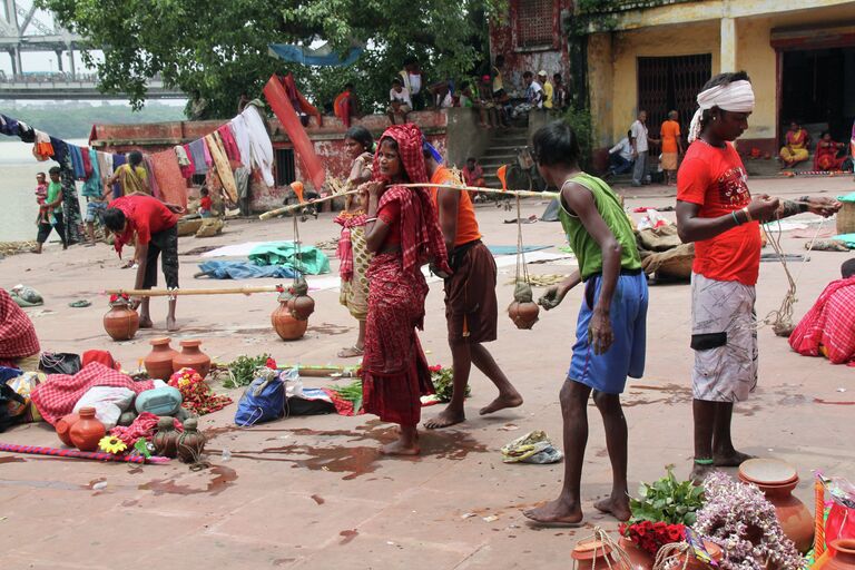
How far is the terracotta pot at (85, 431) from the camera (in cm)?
568.8
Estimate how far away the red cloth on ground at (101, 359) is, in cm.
696.5
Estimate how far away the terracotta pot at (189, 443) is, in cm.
538.3
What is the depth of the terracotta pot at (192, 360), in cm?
716.8
